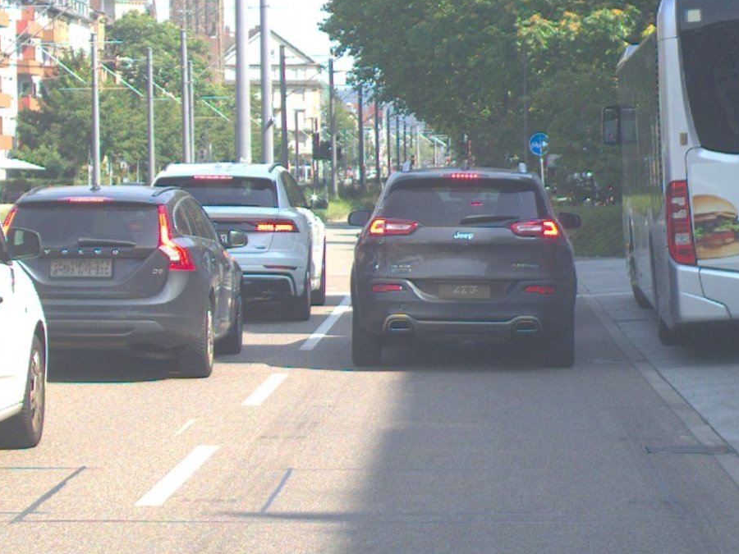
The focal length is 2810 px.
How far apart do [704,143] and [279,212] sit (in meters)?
7.42

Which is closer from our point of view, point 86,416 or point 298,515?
point 298,515

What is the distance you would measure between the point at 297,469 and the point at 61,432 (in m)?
1.83

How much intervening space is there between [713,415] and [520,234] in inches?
163

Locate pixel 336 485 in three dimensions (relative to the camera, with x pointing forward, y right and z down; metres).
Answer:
(14.27, -0.17, 1.05)

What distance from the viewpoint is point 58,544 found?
11893 millimetres

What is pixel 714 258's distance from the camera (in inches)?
889

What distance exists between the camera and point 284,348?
2522 centimetres

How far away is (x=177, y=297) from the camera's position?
21059 millimetres

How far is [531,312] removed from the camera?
22225mm

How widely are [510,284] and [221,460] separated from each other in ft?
23.7

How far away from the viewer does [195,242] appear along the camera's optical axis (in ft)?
69.5

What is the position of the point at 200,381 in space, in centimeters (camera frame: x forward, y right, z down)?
(2137, -128, 78)

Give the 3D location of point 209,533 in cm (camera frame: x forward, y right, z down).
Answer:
(1233, -70, 111)

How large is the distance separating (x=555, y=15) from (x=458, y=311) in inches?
2201

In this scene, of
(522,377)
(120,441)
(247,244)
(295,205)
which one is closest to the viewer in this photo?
(120,441)

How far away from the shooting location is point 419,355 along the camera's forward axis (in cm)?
2239

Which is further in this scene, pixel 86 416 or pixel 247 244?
pixel 247 244

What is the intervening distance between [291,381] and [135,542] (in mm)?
9223

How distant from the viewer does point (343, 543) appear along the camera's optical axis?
39.2 feet

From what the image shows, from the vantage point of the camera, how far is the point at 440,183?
2254 centimetres

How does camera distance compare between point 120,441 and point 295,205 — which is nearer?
point 120,441

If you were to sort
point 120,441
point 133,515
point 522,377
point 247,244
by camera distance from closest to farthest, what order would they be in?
point 133,515 < point 120,441 < point 522,377 < point 247,244
